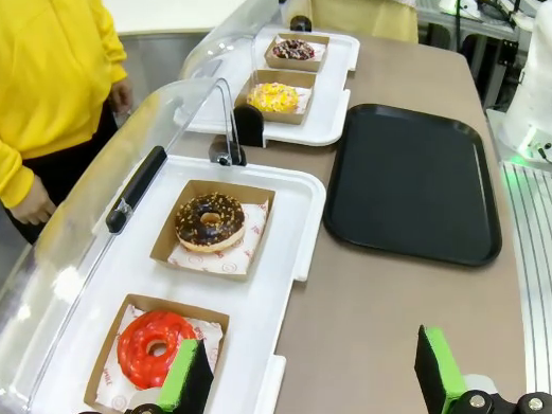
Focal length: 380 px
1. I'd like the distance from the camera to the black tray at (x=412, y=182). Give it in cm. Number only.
58.7
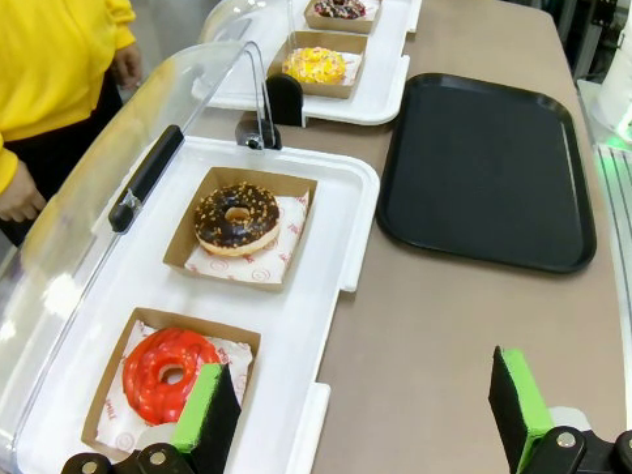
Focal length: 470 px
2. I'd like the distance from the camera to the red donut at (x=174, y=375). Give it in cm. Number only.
40.3
